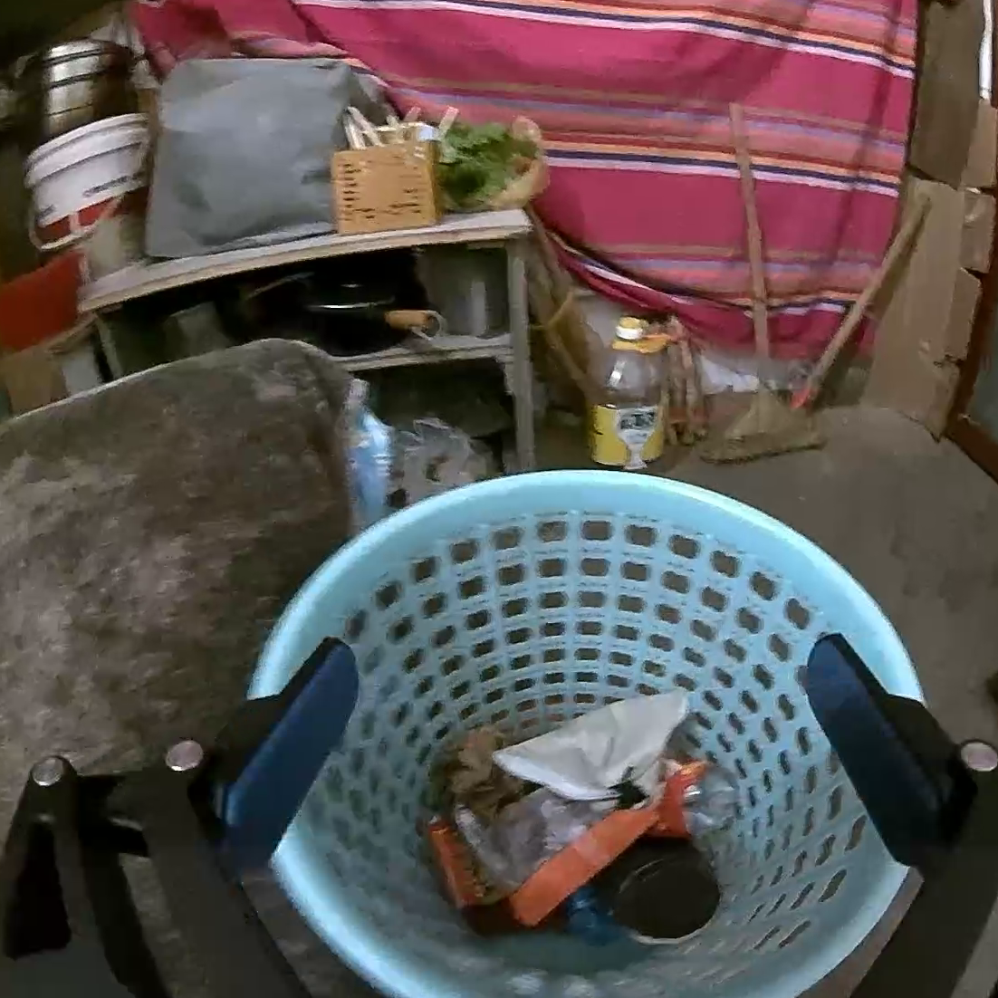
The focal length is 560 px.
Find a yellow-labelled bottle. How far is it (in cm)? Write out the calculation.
Position in the image: (629, 416)
Edge pixels: (601, 391), (664, 395)
Size in pixels = √((664 - 601)² + (395 - 391)²) = 63 px
Real size ≈ 12.8 cm
Depth = focal length × real size / size in pixels = 560 × 12.8 / 63 = 113.8 cm
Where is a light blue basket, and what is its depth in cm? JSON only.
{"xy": [519, 603], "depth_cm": 31.0}
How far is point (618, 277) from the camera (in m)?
1.19
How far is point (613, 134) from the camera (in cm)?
100.6
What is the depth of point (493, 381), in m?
1.10
